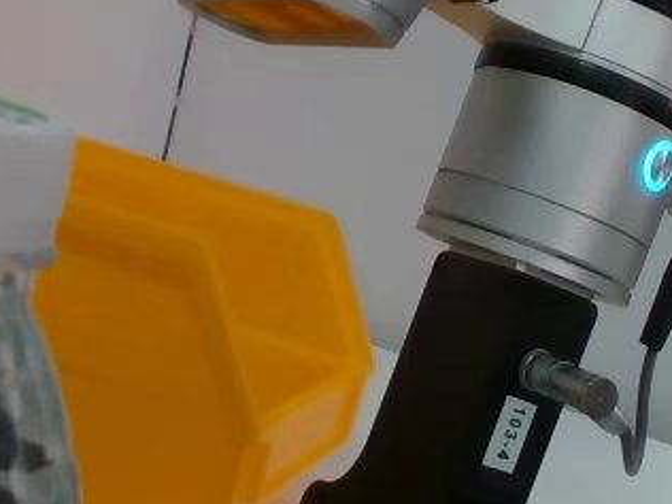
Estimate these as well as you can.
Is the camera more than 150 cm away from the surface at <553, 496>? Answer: No
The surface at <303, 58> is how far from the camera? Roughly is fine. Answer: 91 cm
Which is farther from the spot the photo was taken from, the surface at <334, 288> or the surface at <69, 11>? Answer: The surface at <69, 11>
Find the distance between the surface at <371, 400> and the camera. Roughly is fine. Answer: 75 cm
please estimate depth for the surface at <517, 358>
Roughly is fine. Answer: 28 cm
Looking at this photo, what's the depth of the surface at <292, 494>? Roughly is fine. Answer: 57 cm
